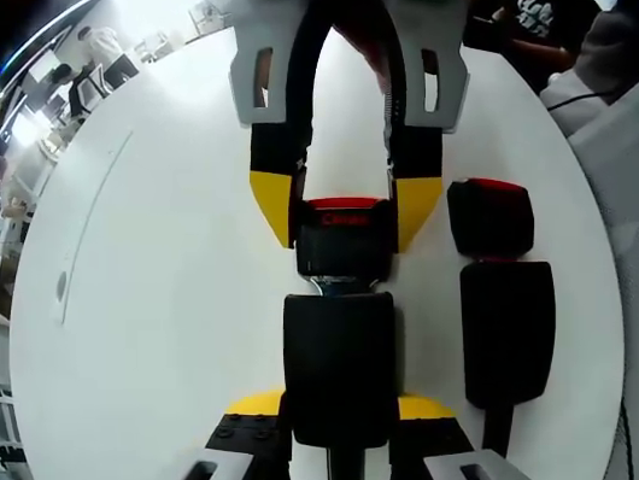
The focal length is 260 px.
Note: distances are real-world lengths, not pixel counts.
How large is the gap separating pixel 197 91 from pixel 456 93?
1.011 feet

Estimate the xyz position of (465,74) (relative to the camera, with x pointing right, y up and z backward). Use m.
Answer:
(0.057, 0.071, -0.076)

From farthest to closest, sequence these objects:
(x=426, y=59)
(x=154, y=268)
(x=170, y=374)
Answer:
(x=154, y=268) > (x=170, y=374) > (x=426, y=59)

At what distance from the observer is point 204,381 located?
123mm

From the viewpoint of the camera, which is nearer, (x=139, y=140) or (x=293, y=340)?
(x=293, y=340)

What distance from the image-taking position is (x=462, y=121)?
0.173m

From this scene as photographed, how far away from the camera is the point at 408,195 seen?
0.108 m

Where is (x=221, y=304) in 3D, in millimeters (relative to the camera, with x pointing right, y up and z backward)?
(-59, -37, -141)

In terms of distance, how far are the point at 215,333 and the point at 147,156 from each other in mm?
214

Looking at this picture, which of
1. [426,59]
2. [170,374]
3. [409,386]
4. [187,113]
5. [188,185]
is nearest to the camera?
[426,59]

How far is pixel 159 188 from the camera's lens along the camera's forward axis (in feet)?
0.635

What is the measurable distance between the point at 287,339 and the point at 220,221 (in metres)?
0.101

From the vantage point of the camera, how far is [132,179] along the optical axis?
0.700 feet

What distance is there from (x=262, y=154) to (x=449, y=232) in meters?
0.110

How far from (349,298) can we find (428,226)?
71 mm

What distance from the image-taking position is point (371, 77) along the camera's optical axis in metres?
0.210

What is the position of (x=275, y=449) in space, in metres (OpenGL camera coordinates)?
(-0.014, -0.060, -0.055)

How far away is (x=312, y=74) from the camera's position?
0.330 feet

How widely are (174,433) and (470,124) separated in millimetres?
319

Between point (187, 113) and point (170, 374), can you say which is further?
point (187, 113)

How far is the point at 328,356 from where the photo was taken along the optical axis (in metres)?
0.091

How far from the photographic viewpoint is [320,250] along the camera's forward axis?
0.123 meters

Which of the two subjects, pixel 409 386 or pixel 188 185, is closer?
pixel 409 386
